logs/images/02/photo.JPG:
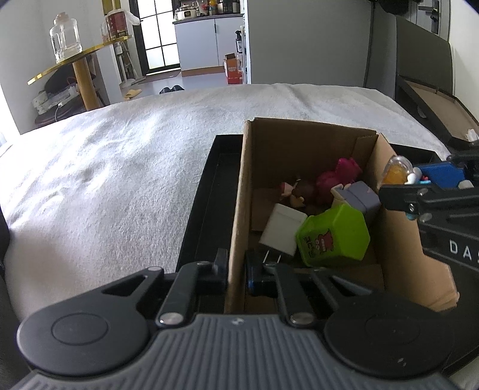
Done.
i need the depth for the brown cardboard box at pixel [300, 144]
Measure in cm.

23.4 cm

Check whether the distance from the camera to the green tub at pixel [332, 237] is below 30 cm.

yes

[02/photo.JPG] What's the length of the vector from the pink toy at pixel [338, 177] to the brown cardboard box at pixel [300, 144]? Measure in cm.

5.6 cm

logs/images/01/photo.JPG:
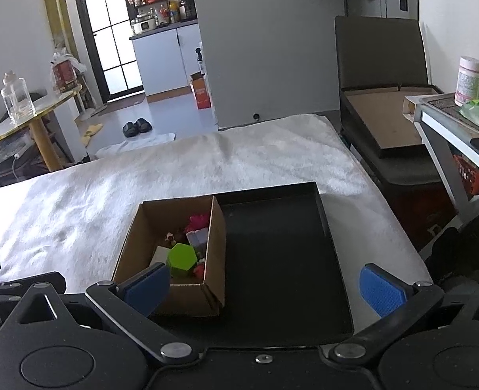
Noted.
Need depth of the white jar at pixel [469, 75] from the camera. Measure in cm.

36.7 cm

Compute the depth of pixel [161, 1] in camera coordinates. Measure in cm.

264.8 cm

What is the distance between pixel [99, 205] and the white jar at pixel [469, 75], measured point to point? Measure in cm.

93.8 cm

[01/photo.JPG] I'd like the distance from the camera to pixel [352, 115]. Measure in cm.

87.6 cm

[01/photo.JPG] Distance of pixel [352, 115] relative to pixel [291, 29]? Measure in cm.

107.6 cm

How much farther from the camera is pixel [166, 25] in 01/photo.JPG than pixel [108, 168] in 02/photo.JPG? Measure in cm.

227.1 cm

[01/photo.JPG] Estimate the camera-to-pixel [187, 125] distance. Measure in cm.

230.2 cm

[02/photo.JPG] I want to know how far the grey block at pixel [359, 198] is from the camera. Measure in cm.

20.3 cm

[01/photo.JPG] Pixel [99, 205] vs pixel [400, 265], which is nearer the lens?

pixel [400, 265]

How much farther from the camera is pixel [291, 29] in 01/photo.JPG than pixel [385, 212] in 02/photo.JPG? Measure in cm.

142.6 cm

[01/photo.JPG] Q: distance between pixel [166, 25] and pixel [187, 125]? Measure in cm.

129.4 cm

